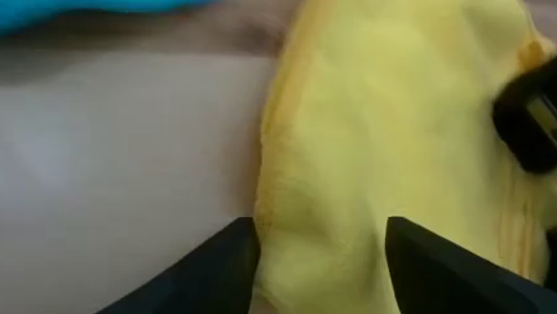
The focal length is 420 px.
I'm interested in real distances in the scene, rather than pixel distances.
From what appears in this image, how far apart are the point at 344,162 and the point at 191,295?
0.188 feet

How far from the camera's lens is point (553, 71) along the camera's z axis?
5.58 inches

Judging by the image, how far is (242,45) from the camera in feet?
0.36

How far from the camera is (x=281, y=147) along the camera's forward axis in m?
0.10

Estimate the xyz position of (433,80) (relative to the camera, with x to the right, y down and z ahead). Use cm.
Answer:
(5.3, -2.6, 14.3)

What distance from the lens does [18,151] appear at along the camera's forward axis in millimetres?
79

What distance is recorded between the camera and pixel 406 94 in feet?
0.44

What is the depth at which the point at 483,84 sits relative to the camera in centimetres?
16.0

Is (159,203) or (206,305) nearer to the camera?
(206,305)

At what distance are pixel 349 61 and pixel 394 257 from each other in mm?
57

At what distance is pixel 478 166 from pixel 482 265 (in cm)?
8.3

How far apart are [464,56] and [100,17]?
0.409ft

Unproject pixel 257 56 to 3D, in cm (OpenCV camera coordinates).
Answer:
(-0.5, -2.7, 11.1)

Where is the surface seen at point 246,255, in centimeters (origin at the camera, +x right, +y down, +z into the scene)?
(-0.7, 2.1, 9.0)

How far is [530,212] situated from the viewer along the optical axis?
15.7 centimetres

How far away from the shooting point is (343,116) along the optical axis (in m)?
0.11

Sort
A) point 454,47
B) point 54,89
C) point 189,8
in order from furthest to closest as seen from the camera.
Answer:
1. point 454,47
2. point 189,8
3. point 54,89

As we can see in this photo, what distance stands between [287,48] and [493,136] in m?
0.09

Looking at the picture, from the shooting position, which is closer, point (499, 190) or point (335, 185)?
point (335, 185)

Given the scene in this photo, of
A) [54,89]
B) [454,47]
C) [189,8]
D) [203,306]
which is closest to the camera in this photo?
[203,306]

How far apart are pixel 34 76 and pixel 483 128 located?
14.5cm

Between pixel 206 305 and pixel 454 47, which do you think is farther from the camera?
pixel 454 47

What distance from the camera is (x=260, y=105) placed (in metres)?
0.11
